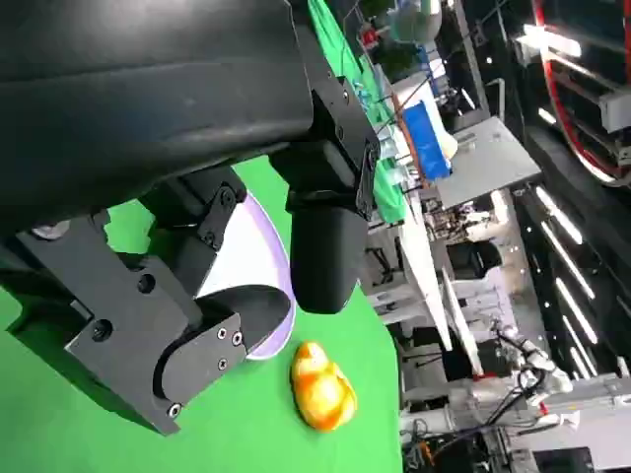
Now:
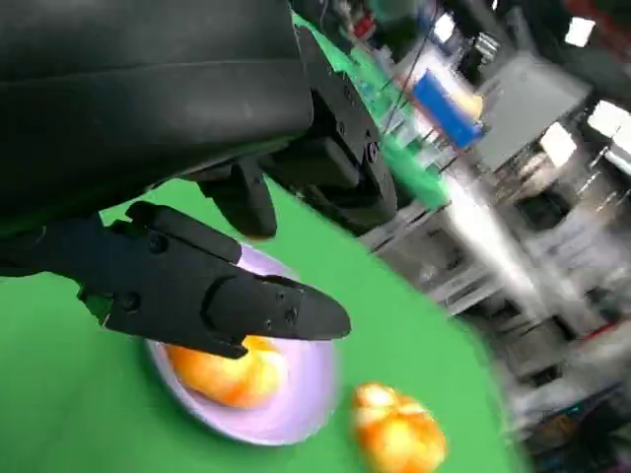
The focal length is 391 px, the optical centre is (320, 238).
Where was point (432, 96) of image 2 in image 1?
[418, 125]
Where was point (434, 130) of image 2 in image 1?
[409, 155]
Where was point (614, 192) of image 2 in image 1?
[528, 267]
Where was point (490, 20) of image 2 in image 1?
[479, 80]
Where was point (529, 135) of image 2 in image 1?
[481, 191]
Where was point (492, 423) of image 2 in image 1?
[388, 412]
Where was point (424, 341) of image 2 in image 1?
[355, 328]
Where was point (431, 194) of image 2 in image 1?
[389, 209]
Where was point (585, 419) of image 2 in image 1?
[442, 451]
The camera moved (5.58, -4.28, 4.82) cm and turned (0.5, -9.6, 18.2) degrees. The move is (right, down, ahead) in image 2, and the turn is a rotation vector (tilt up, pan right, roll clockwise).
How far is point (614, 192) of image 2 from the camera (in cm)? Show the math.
In image 1: (528, 267)
Lens distortion: small
With the camera's turn undone = (528, 267) rotated by (-0.5, 9.6, -18.2) degrees = (619, 189)
Shift in x = 619 - 614 = 5 px, too small to triangulate
Estimated depth: about 398.3 cm
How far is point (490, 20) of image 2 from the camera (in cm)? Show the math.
In image 1: (479, 80)
Lens distortion: small
With the camera's turn undone = (479, 80) rotated by (-0.5, 9.6, -18.2) degrees = (496, 17)
Shift in x = 496 - 490 = 6 px, too small to triangulate
Estimated depth: about 448.9 cm
